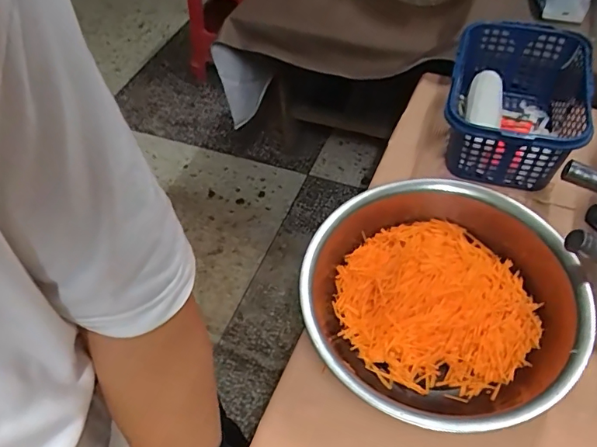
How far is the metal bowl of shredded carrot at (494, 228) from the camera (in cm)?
67.4
